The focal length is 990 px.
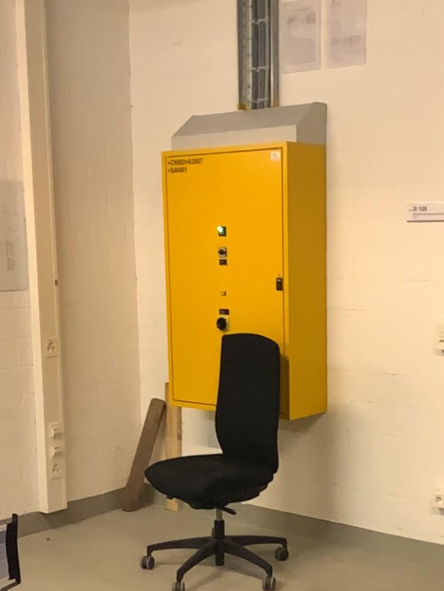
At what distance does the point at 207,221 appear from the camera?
4.93 meters

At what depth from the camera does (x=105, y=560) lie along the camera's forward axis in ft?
15.3

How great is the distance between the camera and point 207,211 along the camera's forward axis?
16.2 feet

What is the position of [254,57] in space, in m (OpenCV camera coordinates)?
(0.16, -1.17, 5.03)

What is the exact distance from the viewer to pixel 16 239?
506 cm

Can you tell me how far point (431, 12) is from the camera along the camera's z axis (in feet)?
14.3

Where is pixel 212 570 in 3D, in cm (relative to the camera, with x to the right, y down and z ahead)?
(-5, 126, 448)

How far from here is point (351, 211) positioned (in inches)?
186

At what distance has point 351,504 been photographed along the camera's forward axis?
4.83 m

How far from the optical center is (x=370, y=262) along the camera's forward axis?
183 inches

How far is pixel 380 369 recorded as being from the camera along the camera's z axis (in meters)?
4.65

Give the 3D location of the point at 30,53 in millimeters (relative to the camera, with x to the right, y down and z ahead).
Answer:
(-939, -1189, 5114)
